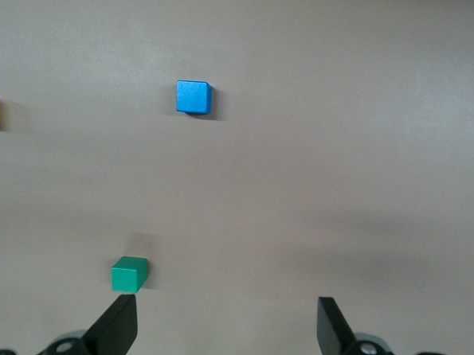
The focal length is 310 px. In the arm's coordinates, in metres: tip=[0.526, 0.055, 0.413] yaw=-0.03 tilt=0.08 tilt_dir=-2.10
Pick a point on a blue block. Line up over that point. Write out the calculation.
Blue block: pixel (193, 93)
Where the gripper would land: (250, 182)
Gap right in the image: about -0.090 m
Gap up in the image: about 0.154 m
Image right, in the arm's axes = (cos(yaw), sin(yaw)) = (cos(-0.03), sin(-0.03)) = (1.000, -0.030)
Image up, in the arm's axes = (-sin(yaw), cos(yaw)) = (0.030, 1.000)
Move = gap right * image right + gap up * image up = -0.090 * (1.000, -0.030) + 0.154 * (0.030, 1.000) = (-0.085, 0.157) m
Target = tip + move = (0.526, 0.055) + (-0.085, 0.157) = (0.441, 0.212) m
Distance to move = sqrt((-0.085)^2 + 0.157^2) = 0.179 m
Already lined up (within 0.02 m)? 0.179 >= 0.02, so no
